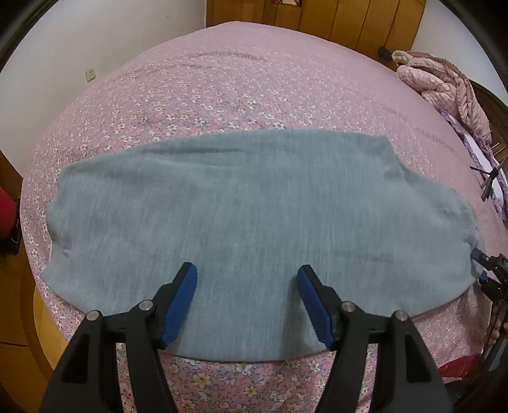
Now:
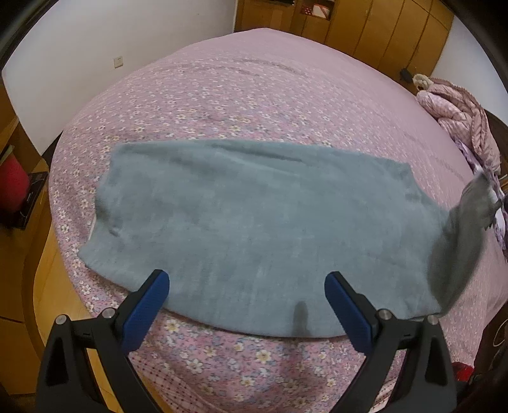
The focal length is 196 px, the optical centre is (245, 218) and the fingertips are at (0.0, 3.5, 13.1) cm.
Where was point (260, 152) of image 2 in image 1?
[191, 148]
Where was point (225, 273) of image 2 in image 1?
[152, 290]
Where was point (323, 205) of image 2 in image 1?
[268, 200]
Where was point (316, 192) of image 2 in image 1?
[259, 185]
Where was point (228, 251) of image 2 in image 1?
[154, 266]
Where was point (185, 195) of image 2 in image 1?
[117, 209]
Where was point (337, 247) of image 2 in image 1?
[288, 250]
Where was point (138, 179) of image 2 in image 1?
[80, 198]
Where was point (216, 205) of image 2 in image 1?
[143, 216]
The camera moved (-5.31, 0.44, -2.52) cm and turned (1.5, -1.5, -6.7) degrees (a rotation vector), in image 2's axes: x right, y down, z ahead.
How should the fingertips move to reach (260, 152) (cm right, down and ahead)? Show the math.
Match in image 1: (191, 148)
Lens distortion: small
Without the rotation = (191, 148) rotated by (-1.5, 1.5, 6.7) degrees = (205, 149)
Disparity in x = 205 - 260 = -55 px
Pixels from centre = 205 - 245 = -40 px
Depth = (focal length * move right - pixels from centre * move ahead) / disparity = (196 * (-5.31) - (-40) * (-2.52)) / (-55) = (-1040.76 - 100.8) / (-55) = -1141.56 / (-55) = 20.8 cm
Right of the camera: about 1.7 cm
Down from the camera: about -7.2 cm
From the fingertips = (right, down, depth) - fingertips = (1.7, -7.2, 20.8) - (0.0, 3.5, 13.1) = (1.7, -10.7, 7.7) cm
Is that point where the fingertips would close? no
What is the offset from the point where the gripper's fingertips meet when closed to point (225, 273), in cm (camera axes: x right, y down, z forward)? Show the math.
Match in image 1: (152, 290)
Lens distortion: too large to triangulate
Estimated depth: about 14.6 cm
Right of the camera: about -1.6 cm
Down from the camera: about 4.2 cm
From the fingertips = (right, down, depth) - fingertips = (-1.6, 4.2, 14.6) - (0.0, 3.5, 13.1) = (-1.6, 0.7, 1.5) cm
Is that point where the fingertips would close? maybe
